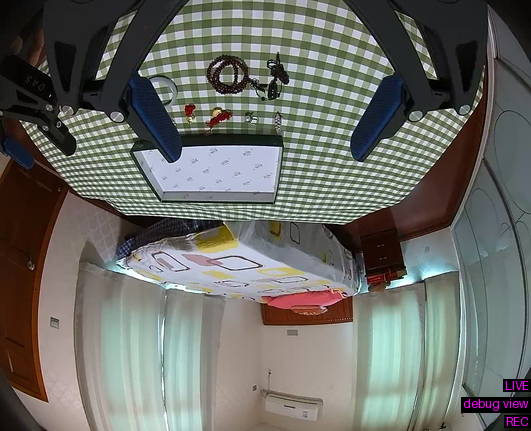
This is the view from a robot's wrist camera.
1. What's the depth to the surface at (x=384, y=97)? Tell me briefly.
The depth is 0.07m.
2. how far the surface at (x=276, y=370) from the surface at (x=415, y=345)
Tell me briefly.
They're about 1.97m apart.
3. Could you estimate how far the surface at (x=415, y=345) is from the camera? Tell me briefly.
I'd say 1.43m.
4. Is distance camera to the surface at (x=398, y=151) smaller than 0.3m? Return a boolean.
false
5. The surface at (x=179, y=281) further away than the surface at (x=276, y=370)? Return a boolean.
false
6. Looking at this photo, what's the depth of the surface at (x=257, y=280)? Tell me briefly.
The surface at (x=257, y=280) sits about 1.33m away.
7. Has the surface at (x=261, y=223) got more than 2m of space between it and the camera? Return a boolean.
false
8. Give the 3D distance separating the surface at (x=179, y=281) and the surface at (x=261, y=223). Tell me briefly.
Somewhere around 1.16m.
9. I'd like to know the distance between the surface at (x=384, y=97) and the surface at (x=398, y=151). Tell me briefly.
approx 0.43m
